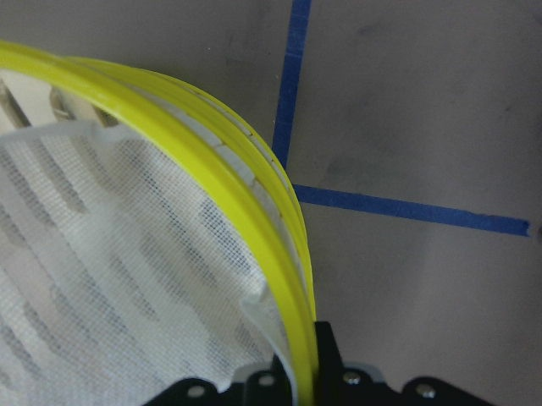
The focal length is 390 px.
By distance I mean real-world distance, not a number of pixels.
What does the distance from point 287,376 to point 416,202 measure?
15.0 centimetres

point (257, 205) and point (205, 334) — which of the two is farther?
point (205, 334)

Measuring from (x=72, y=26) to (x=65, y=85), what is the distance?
13.6 cm

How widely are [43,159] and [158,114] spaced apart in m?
0.07

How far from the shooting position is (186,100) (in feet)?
0.47

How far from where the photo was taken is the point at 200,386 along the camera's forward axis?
0.11m

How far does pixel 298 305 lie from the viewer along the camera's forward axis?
0.379ft

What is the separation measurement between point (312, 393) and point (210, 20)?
19.3 cm

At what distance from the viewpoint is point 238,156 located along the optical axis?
126 millimetres

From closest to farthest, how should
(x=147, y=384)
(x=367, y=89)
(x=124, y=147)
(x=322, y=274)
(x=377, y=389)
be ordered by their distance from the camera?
(x=377, y=389), (x=124, y=147), (x=147, y=384), (x=367, y=89), (x=322, y=274)

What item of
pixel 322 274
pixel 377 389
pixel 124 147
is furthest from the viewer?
pixel 322 274

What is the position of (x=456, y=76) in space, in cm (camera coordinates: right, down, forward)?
(10.1, -7.0, 21.9)

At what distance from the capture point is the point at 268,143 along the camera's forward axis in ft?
0.75

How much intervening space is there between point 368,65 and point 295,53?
4.1cm

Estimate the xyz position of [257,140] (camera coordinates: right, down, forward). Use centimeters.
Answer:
(-1.0, -3.2, 21.1)

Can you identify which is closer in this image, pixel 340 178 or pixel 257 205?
pixel 257 205

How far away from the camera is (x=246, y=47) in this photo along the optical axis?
0.22 meters

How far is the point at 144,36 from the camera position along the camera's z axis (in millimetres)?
220

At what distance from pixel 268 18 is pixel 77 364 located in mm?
196

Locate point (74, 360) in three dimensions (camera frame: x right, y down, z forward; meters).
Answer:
(-0.086, 0.069, 0.167)

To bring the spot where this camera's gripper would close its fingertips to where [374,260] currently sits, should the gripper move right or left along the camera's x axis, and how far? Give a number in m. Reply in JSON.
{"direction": "right", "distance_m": 0.050}

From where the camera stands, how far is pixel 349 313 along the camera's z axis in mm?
248

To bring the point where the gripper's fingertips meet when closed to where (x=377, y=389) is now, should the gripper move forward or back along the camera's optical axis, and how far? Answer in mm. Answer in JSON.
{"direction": "back", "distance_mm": 51}

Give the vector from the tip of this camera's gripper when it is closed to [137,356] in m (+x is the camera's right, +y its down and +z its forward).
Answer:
(-0.069, 0.006, 0.005)

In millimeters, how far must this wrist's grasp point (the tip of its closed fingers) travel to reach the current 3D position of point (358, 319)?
100

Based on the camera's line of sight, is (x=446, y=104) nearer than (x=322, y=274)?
Yes

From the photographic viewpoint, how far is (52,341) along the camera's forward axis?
16.5 centimetres
